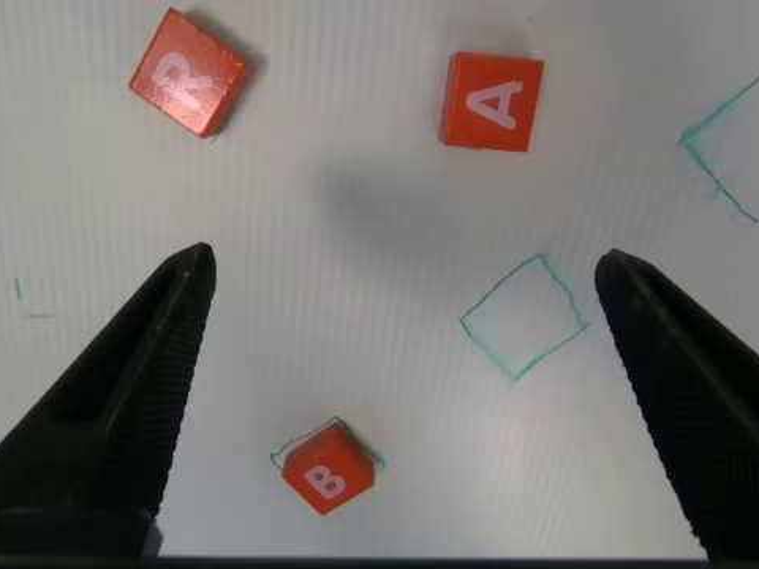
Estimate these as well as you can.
If the robot kept only the left half of the image, would the green-outlined square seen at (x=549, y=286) still be visible?
=> no
Which half of the photo would you search to find the green-outlined square, right or left?
=> right
